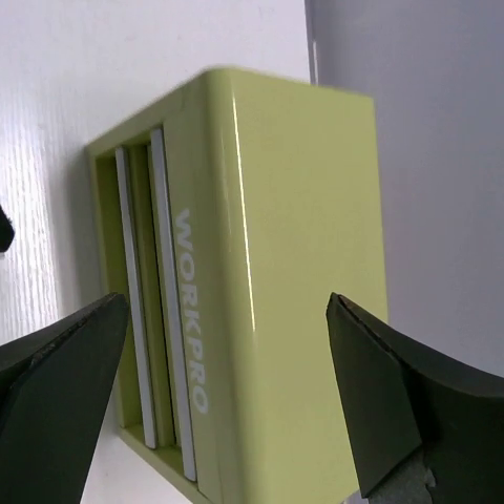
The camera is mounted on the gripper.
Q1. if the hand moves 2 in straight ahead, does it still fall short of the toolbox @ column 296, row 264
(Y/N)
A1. Y

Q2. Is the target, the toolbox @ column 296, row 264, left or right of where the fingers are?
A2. right

